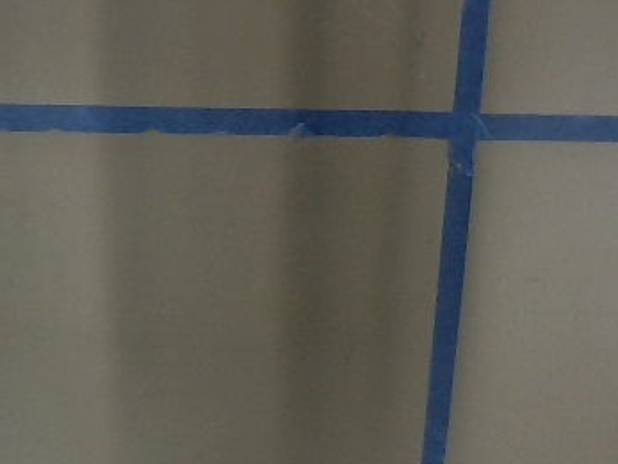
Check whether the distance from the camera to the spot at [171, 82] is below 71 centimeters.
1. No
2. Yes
2
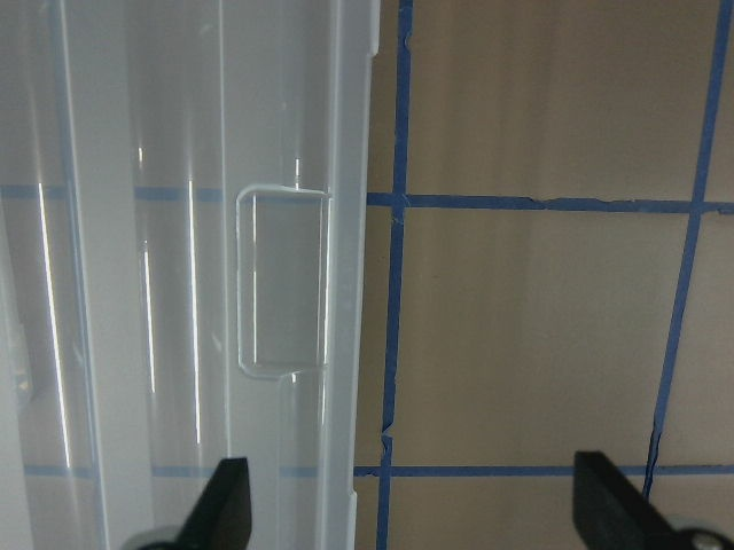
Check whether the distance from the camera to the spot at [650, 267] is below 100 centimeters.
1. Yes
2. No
1
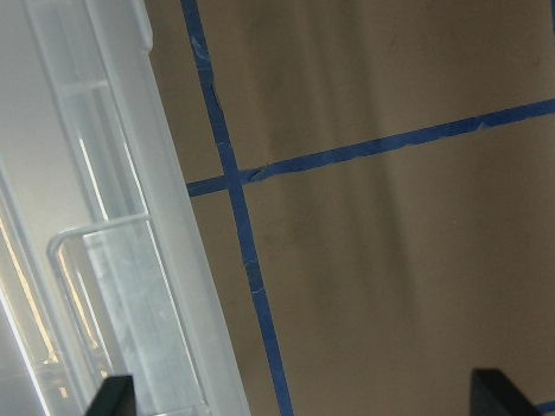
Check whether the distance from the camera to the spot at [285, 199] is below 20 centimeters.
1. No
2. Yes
1
